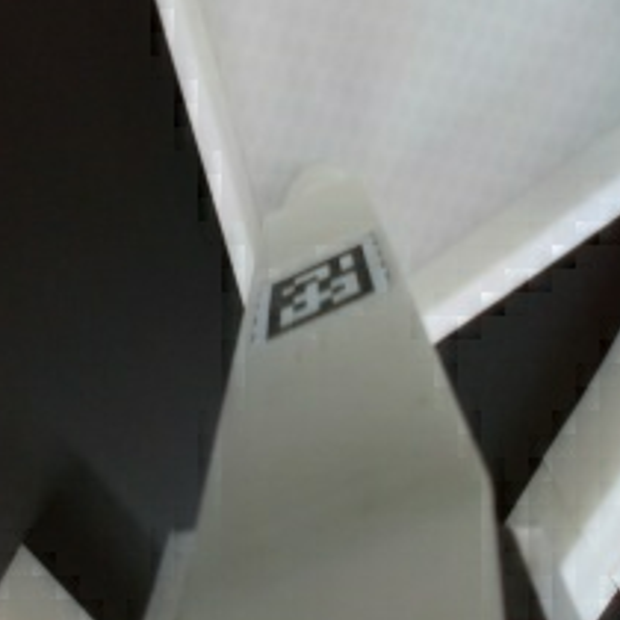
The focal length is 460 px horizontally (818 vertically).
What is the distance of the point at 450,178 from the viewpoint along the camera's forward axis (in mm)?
168

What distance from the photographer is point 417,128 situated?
165mm

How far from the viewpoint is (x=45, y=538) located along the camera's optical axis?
0.640 feet

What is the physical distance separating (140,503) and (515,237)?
0.504 feet

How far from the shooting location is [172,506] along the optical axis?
7.57 inches

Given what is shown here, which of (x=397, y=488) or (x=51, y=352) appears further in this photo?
(x=51, y=352)

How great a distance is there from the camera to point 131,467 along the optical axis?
18.9cm

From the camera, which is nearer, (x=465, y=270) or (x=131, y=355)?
(x=465, y=270)

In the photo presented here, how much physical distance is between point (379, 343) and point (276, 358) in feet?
0.058

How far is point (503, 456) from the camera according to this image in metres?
0.188

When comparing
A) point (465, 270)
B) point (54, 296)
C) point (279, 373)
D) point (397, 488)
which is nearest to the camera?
point (397, 488)

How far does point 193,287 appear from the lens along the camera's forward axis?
17.6 cm

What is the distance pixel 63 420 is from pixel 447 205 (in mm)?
154

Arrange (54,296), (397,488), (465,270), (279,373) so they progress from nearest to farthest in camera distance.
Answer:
(397,488) < (279,373) < (465,270) < (54,296)

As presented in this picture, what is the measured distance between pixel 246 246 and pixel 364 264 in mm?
63

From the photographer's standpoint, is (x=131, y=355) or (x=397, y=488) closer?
(x=397, y=488)

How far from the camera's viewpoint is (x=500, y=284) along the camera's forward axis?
148mm

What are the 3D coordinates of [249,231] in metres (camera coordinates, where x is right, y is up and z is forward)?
(-0.019, 0.014, 0.150)

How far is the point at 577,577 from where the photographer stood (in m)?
0.169

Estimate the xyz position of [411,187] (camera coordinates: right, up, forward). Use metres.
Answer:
(0.037, 0.025, 0.168)

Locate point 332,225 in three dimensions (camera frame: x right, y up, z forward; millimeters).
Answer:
(6, 12, 116)

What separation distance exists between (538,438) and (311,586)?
171 mm

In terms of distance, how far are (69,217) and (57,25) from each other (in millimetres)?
37
